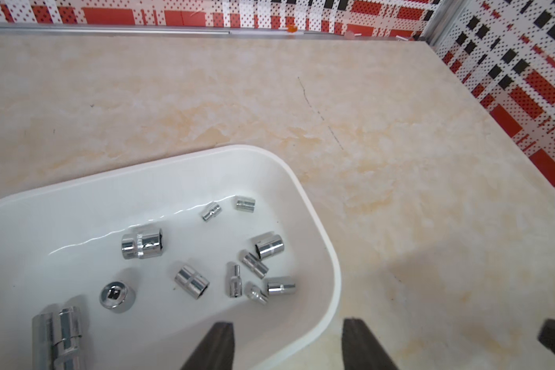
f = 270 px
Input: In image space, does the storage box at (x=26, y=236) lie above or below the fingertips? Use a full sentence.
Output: In the photo, the storage box at (x=26, y=236) is above the fingertips.
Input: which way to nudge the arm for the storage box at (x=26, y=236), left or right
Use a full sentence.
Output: From the hand's current position, the storage box at (x=26, y=236) is to the left.
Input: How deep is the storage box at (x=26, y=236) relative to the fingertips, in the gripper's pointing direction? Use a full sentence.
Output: Looking down the gripper's axis, the fingertips are behind the storage box at (x=26, y=236) by 99 millimetres.
